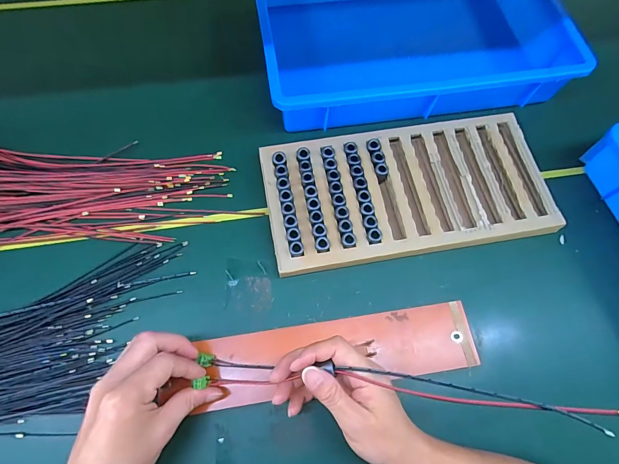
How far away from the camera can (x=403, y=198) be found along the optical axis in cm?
45.3

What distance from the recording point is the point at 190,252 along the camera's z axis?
0.447 m

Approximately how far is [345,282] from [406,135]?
216 millimetres

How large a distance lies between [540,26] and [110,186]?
639 mm

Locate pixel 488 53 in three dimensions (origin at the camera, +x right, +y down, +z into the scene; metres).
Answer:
(0.278, -0.276, 0.556)

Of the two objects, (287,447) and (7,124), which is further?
(7,124)

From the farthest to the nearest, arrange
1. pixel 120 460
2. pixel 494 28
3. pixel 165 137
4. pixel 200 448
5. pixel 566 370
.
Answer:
pixel 494 28, pixel 165 137, pixel 566 370, pixel 200 448, pixel 120 460

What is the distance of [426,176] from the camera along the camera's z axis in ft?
1.584

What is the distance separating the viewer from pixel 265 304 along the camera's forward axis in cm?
42.6

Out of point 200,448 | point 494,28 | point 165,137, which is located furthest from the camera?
point 494,28

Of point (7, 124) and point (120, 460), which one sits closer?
point (120, 460)

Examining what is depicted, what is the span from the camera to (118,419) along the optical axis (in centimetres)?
27.9

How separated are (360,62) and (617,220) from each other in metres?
0.420

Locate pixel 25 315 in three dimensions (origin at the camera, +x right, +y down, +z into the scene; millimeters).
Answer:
(-320, 95, 405)

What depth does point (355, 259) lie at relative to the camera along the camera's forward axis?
42.9 centimetres

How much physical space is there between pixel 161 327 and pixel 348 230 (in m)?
0.242

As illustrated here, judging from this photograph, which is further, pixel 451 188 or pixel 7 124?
pixel 7 124

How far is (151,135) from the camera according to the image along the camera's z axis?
507mm

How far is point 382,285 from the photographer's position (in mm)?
431

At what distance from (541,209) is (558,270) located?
0.079m

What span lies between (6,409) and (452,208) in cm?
54.5

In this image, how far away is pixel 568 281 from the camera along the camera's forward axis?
448 millimetres

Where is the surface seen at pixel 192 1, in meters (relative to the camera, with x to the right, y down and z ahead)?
(-0.213, -0.422, 0.655)
